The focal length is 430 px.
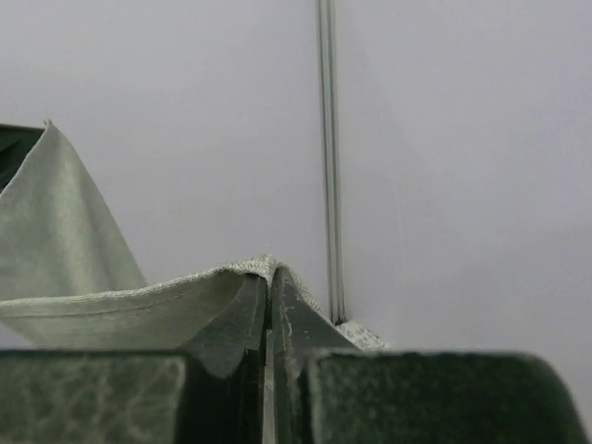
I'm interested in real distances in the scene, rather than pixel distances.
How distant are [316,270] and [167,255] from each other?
415mm

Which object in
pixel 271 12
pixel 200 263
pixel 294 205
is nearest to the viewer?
pixel 271 12

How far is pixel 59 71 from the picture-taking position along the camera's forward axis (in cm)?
68.9

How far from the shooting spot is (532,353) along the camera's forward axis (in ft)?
2.460

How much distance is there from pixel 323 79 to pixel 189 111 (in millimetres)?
323

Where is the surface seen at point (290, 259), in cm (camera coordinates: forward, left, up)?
(108.1, 1.6, -9.5)

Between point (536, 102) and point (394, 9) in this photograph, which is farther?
point (394, 9)

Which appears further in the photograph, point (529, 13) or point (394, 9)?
point (394, 9)

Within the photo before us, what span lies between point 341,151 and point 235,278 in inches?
35.97

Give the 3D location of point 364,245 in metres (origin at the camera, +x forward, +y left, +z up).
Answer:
(1.055, -0.165, -0.058)

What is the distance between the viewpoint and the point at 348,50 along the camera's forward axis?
0.902 metres

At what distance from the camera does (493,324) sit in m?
0.802

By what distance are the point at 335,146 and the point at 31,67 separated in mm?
645

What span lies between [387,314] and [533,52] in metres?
0.653

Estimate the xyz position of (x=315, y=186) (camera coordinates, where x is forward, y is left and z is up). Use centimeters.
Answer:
(105.8, -4.5, 8.8)

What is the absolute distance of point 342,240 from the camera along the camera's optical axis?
112.1 centimetres

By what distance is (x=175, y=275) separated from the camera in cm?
91.7

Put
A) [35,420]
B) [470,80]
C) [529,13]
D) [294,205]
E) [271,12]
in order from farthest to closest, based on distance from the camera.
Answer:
[294,205]
[271,12]
[470,80]
[529,13]
[35,420]

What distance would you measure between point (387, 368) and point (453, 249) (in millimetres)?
849

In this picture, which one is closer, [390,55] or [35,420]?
[35,420]

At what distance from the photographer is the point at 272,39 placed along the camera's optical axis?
34.89 inches

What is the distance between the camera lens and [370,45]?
0.847 meters

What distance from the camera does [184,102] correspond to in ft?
2.692
